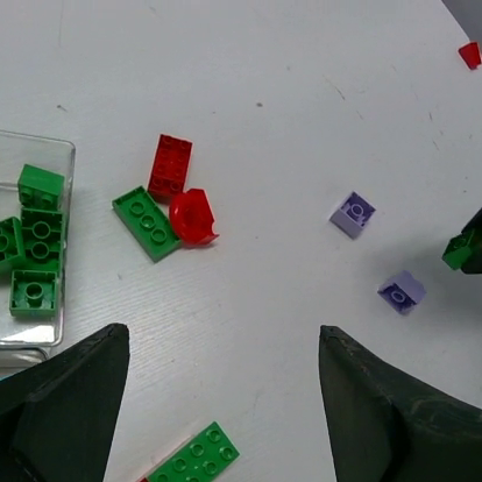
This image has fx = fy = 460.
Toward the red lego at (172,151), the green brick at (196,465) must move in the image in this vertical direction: up.
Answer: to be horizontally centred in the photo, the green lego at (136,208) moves right.
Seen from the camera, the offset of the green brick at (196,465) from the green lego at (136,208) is 6.1 centimeters right, 19.8 centimeters down and 8.1 centimeters back.
